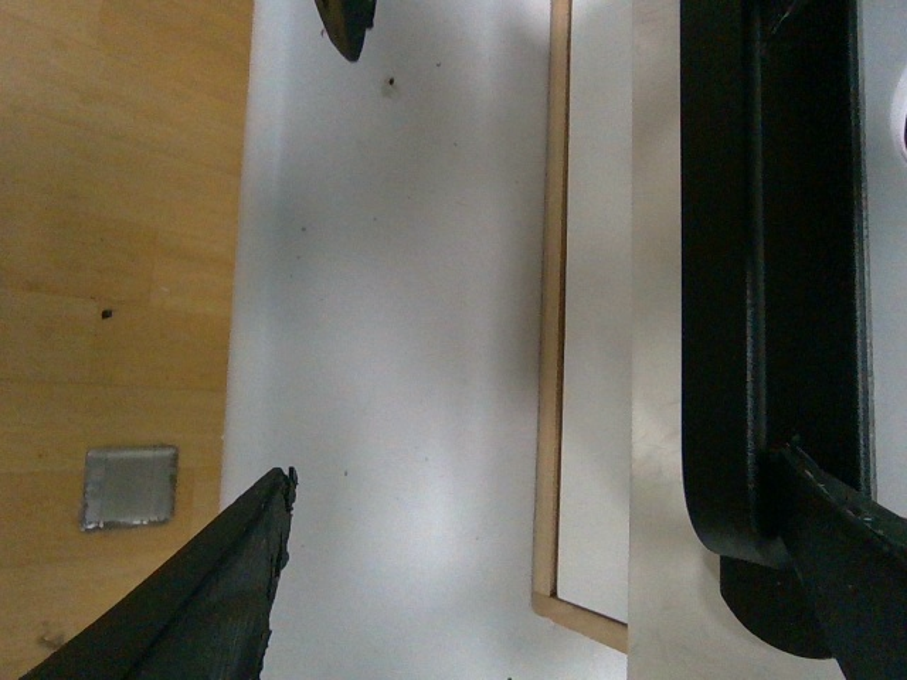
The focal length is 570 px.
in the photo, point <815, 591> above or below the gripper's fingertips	below
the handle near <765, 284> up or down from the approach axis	up
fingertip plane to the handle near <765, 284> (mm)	11
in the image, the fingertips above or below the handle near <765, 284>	below
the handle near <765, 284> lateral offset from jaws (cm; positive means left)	-4.4
